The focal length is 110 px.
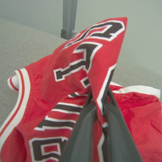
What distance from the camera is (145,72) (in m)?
0.37

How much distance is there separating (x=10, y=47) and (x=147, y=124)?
38.3 centimetres

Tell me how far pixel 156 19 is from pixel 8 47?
2.014 ft

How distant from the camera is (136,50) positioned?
0.63m

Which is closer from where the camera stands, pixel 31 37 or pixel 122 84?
pixel 122 84

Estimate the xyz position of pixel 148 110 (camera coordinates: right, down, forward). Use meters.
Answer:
(0.140, 0.063, 0.216)

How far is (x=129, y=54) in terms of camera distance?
2.180 ft

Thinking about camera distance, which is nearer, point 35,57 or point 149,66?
point 35,57

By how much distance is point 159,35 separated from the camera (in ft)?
1.73

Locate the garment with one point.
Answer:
(53,90)

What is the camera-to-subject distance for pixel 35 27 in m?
0.73

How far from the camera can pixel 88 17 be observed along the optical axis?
0.59 meters

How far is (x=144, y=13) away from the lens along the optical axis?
1.597 feet

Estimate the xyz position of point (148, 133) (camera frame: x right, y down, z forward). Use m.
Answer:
(0.130, 0.102, 0.199)

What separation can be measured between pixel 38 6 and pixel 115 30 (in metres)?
0.70

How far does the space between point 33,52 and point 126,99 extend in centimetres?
26.8

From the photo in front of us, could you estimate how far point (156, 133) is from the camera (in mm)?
206

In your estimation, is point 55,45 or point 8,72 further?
point 55,45
